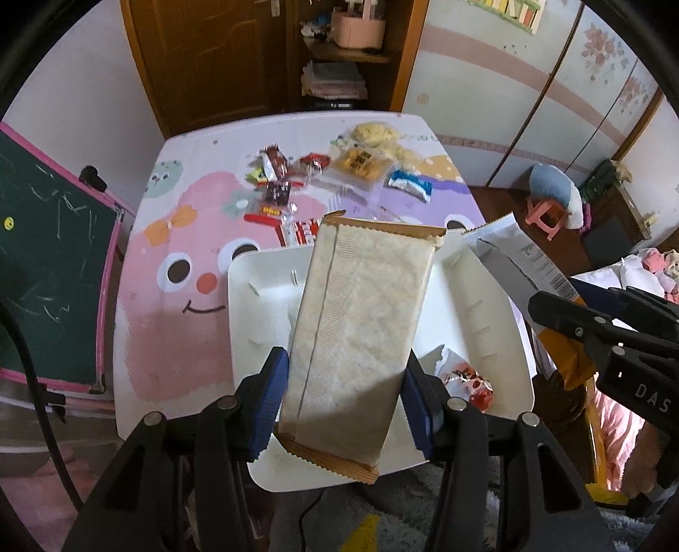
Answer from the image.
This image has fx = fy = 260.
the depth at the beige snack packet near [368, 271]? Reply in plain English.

Measured from the camera, the beige snack packet near [368, 271] is 107 millimeters away.

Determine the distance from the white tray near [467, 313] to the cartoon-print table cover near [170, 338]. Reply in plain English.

Measured point to point, the white tray near [467, 313] and the cartoon-print table cover near [170, 338] are 421 millimeters apart.

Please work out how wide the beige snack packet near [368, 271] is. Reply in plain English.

The physical width of the beige snack packet near [368, 271] comes out to 51 millimeters.

